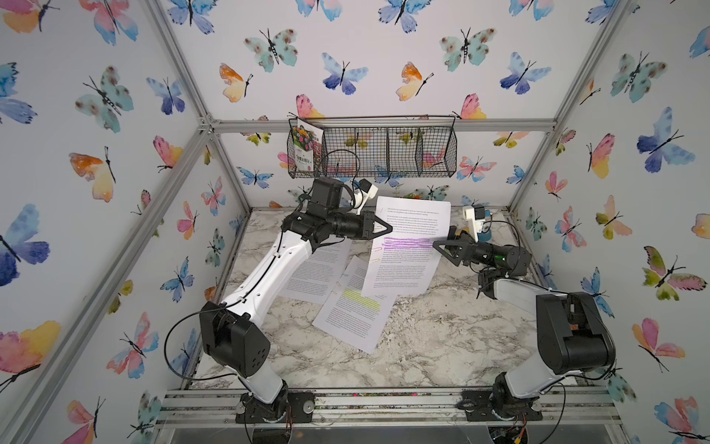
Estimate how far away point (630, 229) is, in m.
0.703
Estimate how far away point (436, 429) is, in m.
0.724
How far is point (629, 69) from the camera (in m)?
0.706
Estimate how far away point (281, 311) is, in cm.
93.3
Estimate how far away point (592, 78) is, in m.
0.819
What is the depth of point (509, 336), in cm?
87.7
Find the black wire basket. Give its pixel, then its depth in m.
(400, 145), 0.986 m
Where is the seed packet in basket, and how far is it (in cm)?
(306, 137), 89.6 cm
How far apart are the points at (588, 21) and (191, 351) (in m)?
1.499
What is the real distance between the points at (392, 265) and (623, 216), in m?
0.615
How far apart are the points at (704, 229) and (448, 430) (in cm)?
70.8
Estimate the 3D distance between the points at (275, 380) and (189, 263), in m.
0.506
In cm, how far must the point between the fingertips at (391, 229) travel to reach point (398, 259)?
8.9
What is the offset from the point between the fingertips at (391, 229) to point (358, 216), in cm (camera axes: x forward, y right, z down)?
-5.3, -8.4, -3.0
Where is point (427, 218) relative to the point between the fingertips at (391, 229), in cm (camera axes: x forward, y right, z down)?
2.0, 9.8, -3.0
